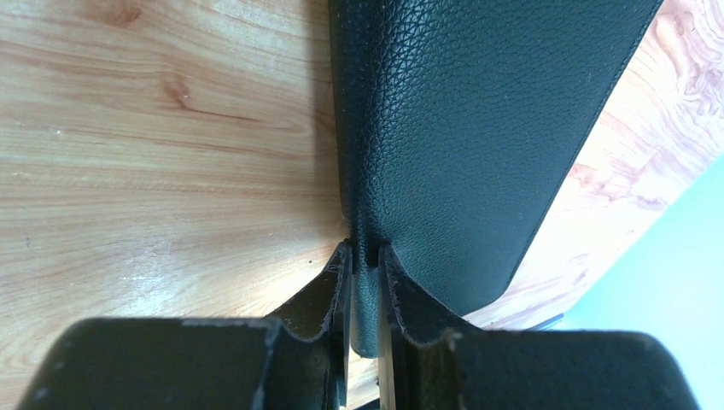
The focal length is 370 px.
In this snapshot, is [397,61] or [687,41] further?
[687,41]

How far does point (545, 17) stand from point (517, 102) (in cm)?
2.9

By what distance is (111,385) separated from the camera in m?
0.030

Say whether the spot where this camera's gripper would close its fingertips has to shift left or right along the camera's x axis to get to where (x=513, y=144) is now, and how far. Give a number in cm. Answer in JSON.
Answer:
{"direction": "right", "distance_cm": 5.9}

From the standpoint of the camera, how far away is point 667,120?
313mm

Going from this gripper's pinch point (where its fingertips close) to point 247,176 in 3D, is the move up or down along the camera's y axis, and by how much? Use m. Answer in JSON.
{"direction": "up", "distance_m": 0.027}

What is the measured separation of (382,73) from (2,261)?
0.350 feet

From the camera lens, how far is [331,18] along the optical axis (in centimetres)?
9.4

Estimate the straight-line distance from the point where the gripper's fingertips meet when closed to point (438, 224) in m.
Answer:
0.034

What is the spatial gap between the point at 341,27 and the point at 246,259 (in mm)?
86

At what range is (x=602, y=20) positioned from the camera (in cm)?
12.2

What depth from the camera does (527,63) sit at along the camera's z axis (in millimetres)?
121

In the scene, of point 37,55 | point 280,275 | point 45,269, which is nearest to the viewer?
point 37,55

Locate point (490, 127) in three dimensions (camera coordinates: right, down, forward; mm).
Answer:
(44, -29, 134)

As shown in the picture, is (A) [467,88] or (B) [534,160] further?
(B) [534,160]

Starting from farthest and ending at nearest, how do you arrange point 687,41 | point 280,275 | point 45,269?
point 687,41 → point 280,275 → point 45,269

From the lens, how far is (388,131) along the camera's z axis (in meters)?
0.114

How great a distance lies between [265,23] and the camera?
0.290 feet

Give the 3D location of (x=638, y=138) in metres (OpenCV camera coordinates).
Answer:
(0.221, -0.057, 0.299)

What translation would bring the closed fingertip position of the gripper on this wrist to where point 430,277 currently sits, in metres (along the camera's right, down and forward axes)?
(0.032, 0.017, 0.035)

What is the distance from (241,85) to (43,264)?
70 mm

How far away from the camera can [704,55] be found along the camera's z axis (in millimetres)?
263

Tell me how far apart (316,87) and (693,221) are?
0.751 meters

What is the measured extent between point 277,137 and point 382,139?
3.2 centimetres

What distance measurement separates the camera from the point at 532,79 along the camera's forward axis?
5.01 inches

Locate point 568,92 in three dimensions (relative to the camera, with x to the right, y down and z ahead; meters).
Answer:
(0.077, -0.045, 0.141)
